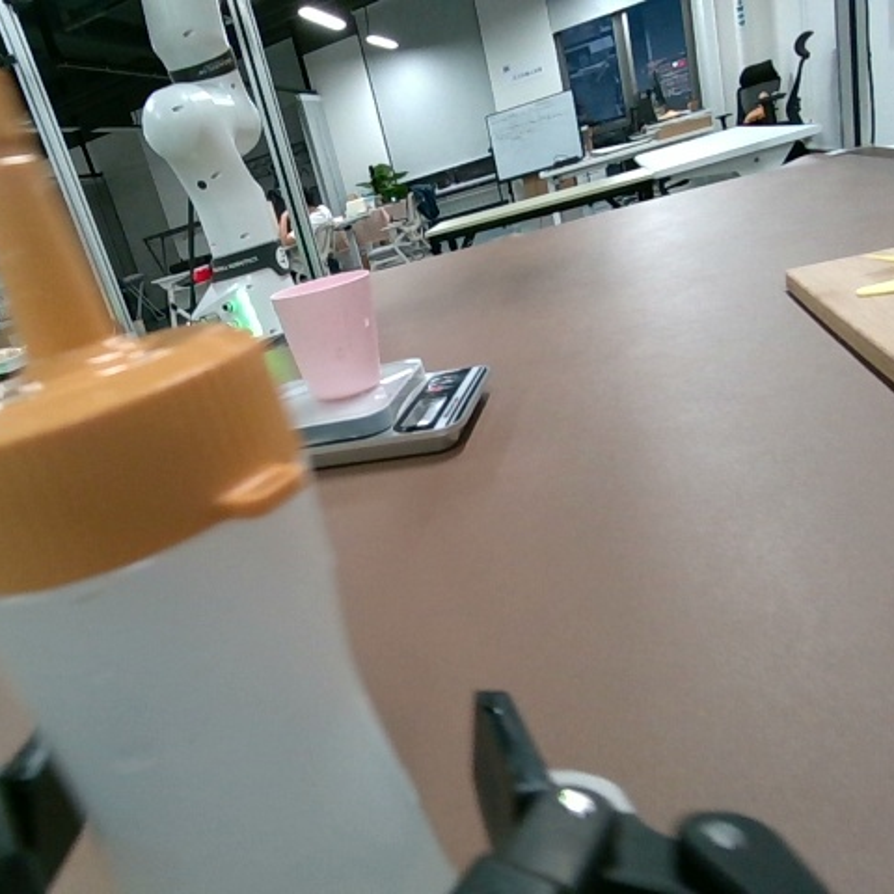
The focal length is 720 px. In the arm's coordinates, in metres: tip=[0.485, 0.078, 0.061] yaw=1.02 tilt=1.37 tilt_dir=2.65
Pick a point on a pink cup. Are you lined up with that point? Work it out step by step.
Pink cup: at (328, 321)
Going straight down, the gripper lands: below the image
Offset right in the image ~ 0.011 m
Offset up in the image ~ 0.381 m
Image right, in the arm's axes = (cos(yaw), sin(yaw)) = (cos(1.02), sin(1.02)) = (0.523, 0.852)
Image up, in the arm's axes = (-sin(yaw), cos(yaw)) = (-0.852, 0.523)
Move = offset right * image right + offset up * image up = 0.011 * (0.523, 0.852) + 0.381 * (-0.852, 0.523) = (-0.319, 0.209) m
Target = tip + move = (0.485, 0.078) + (-0.319, 0.209) = (0.166, 0.287) m
Length of the move = sqrt((-0.319)**2 + 0.209**2) = 0.381 m
Lined up (within 0.02 m)? 0.381 >= 0.02, so no
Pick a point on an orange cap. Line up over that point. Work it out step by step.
Orange cap: at (129, 446)
Going straight down, the gripper lands: below the image
Offset right in the image ~ 0.009 m
Offset up in the image ~ -0.054 m, ignoring height (the point only appears above the landing spot because of the viewpoint)
Image right, in the arm's axes = (cos(yaw), sin(yaw)) = (cos(1.02), sin(1.02)) = (0.523, 0.852)
Image up, in the arm's axes = (-sin(yaw), cos(yaw)) = (-0.852, 0.523)
Move = offset right * image right + offset up * image up = 0.009 * (0.523, 0.852) + (-0.054) * (-0.852, 0.523) = (0.051, -0.021) m
Target = tip + move = (0.485, 0.078) + (0.051, -0.021) = (0.536, 0.057) m
Length of the move = sqrt(0.051**2 + (-0.021)**2) = 0.055 m
Lined up before the move (within 0.02 m)? 0.055 >= 0.02, so no
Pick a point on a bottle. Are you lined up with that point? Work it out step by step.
Bottle: at (121, 511)
Going straight down, the gripper lands: below the image
Offset right in the image ~ 0.005 m
Offset up in the image ~ -0.057 m, ignoring height (the point only appears above the landing spot because of the viewpoint)
Image right, in the arm's axes = (cos(yaw), sin(yaw)) = (cos(1.02), sin(1.02)) = (0.523, 0.852)
Image up, in the arm's axes = (-sin(yaw), cos(yaw)) = (-0.852, 0.523)
Move = offset right * image right + offset up * image up = 0.005 * (0.523, 0.852) + (-0.057) * (-0.852, 0.523) = (0.051, -0.026) m
Target = tip + move = (0.485, 0.078) + (0.051, -0.026) = (0.536, 0.052) m
Length of the move = sqrt(0.051**2 + (-0.026)**2) = 0.057 m
Lined up (within 0.02 m)? 0.057 >= 0.02, so no
